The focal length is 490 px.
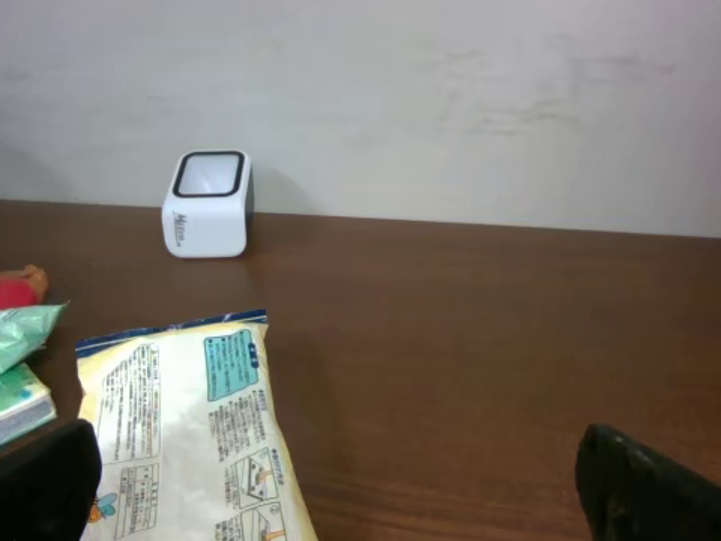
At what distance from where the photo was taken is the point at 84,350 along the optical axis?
13.04 inches

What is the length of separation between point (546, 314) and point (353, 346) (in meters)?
0.179

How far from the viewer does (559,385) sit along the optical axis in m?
0.365

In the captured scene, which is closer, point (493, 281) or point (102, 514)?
point (102, 514)

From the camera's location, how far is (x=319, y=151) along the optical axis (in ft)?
1.977

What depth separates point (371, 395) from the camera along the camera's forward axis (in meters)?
0.353

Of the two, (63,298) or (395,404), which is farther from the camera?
(63,298)

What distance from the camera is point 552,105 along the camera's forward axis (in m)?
0.544

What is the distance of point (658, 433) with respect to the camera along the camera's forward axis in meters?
0.326

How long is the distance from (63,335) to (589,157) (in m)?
0.572

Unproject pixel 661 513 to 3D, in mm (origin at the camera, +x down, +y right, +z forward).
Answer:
(36, 44, 74)

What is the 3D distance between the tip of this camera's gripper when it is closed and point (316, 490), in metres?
0.211

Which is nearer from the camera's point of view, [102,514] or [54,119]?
[102,514]

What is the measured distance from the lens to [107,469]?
26.1cm

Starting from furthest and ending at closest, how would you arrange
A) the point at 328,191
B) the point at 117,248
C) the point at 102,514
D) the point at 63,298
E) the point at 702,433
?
the point at 328,191
the point at 117,248
the point at 63,298
the point at 702,433
the point at 102,514

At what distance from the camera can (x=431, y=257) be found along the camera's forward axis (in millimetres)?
542

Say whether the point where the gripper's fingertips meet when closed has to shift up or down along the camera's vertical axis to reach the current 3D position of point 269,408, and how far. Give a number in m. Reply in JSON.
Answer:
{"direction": "down", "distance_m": 0.046}

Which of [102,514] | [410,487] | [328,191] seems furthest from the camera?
[328,191]

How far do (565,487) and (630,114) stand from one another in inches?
16.66

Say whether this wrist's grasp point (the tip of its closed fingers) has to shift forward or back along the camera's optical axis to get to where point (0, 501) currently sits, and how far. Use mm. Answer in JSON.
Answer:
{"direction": "back", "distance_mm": 29}

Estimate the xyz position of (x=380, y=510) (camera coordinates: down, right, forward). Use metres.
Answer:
(0.134, 0.011, 0.272)

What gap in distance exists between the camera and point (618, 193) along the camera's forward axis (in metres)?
0.581

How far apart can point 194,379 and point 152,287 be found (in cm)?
20.7

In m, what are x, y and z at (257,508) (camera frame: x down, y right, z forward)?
(0.115, -0.050, 0.232)

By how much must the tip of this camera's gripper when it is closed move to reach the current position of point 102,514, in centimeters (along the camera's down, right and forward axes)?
(8.9, -12.5, 14.4)

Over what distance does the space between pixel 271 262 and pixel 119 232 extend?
0.217 meters

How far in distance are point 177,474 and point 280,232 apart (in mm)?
374
